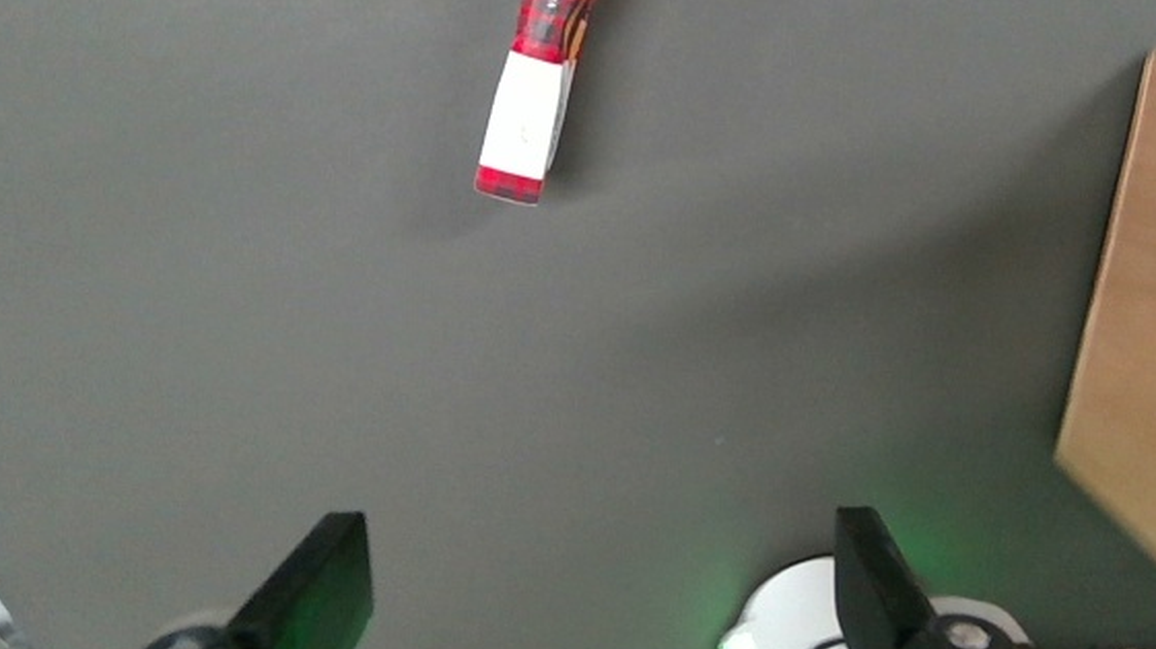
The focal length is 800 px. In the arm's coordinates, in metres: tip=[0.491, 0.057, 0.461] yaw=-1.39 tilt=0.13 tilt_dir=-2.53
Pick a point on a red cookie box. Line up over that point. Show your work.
Red cookie box: pixel (553, 21)
Spot straight below the gripper: (600, 156)
Offset right in the image ≈ -0.025 m
Offset up in the image ≈ 0.098 m
Image right, in the arm's axes = (cos(yaw), sin(yaw)) = (cos(-1.39), sin(-1.39)) = (0.180, -0.984)
Image up, in the arm's axes = (-sin(yaw), cos(yaw)) = (0.984, 0.180)
Move = offset right * image right + offset up * image up = -0.025 * (0.180, -0.984) + 0.098 * (0.984, 0.180) = (0.092, 0.042) m
New position = tip + move = (0.491, 0.057) + (0.092, 0.042) = (0.583, 0.099) m
Distance to move = sqrt(0.092^2 + 0.042^2) = 0.101 m
Lined up to begin with (within 0.02 m)? 0.101 >= 0.02, so no
